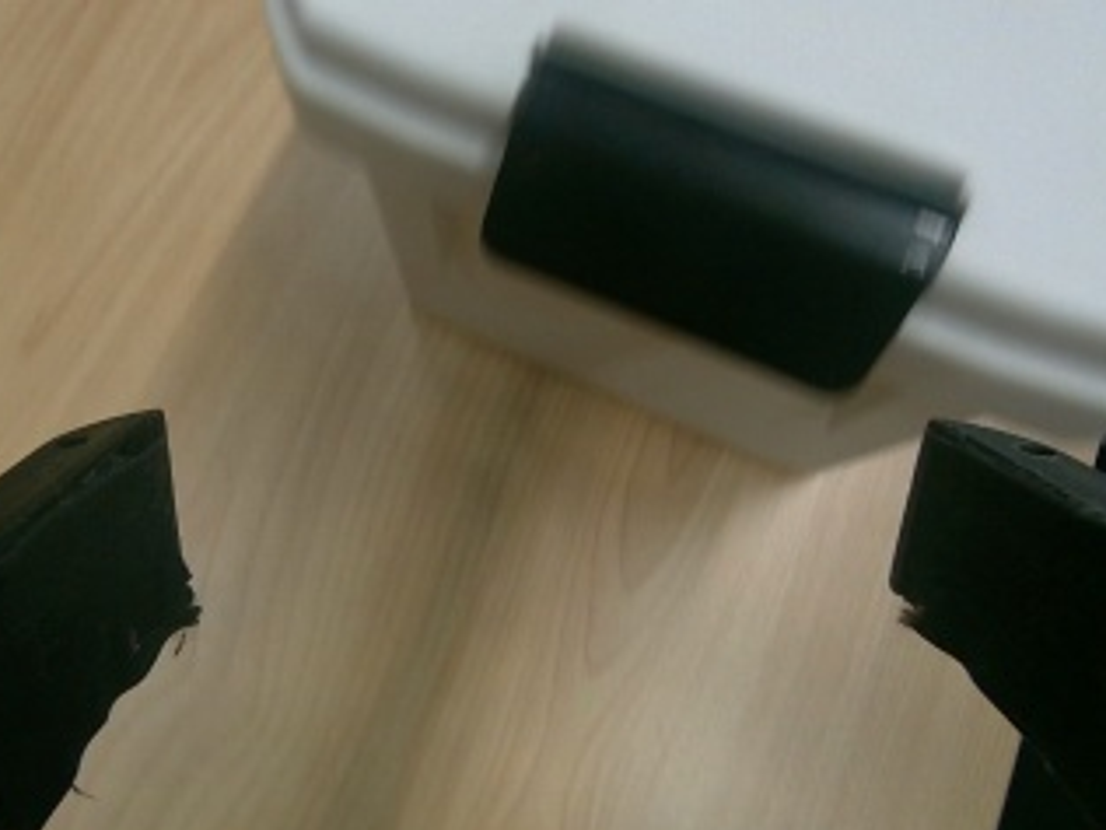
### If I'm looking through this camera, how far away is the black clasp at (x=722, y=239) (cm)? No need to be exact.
Roughly 12 centimetres.

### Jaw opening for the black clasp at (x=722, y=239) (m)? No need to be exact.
roughly 0.04 metres

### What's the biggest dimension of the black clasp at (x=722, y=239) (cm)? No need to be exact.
Approximately 7 centimetres.

